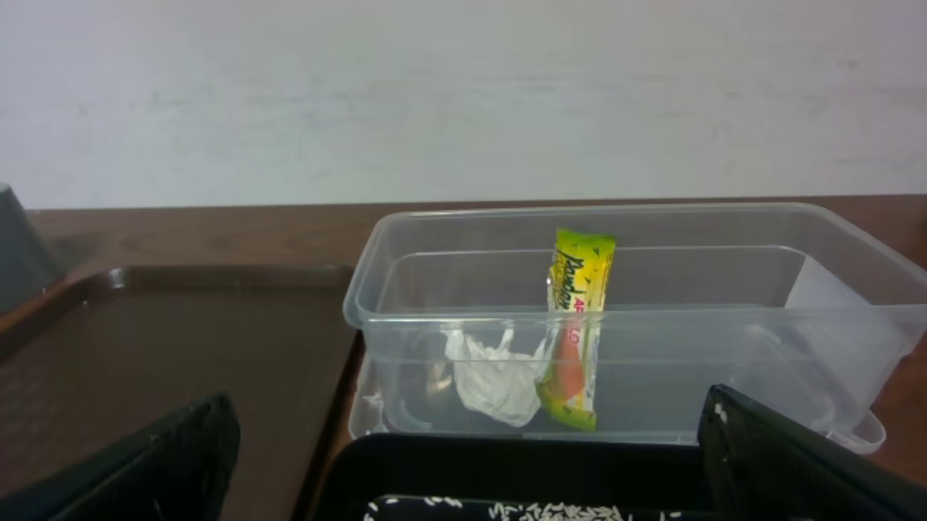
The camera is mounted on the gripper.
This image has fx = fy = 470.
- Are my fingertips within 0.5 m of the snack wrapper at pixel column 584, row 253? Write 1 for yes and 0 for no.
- 1
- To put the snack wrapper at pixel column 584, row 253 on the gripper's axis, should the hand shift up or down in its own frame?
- down
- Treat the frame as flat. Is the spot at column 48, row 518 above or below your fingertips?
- below
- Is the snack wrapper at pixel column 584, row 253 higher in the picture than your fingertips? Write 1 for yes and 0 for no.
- 1
